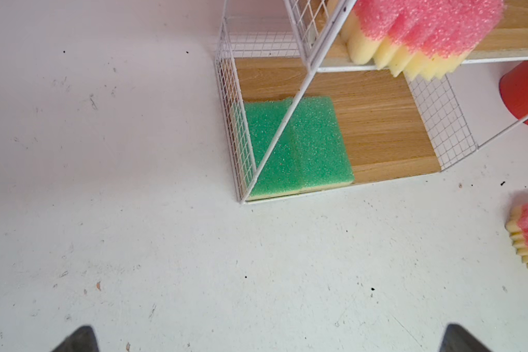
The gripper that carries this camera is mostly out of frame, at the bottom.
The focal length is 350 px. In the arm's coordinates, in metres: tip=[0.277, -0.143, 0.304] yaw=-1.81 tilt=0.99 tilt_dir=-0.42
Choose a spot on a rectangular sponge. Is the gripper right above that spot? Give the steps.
Rectangular sponge: pixel (308, 162)
Spot straight below the gripper: (188, 348)
Gap right in the picture ≈ 0.119 m
Gap up in the picture ≈ 0.186 m
Picture right, in the arm's axes = (cos(yaw), sin(yaw)) = (cos(-1.81), sin(-1.81)) = (-0.237, -0.972)
Picture up, in the arm's axes = (-sin(yaw), cos(yaw)) = (0.972, -0.237)
Move = gap right · picture right + gap up · picture up = 0.119 · (-0.237, -0.972) + 0.186 · (0.972, -0.237) = (0.153, -0.160) m
Goal = tip + move = (0.277, -0.143) + (0.153, -0.160) = (0.430, -0.303) m
Length of the move = √(0.153² + (-0.160)²) = 0.221 m
Lined up (within 0.02 m)? 0.221 ≥ 0.02, so no
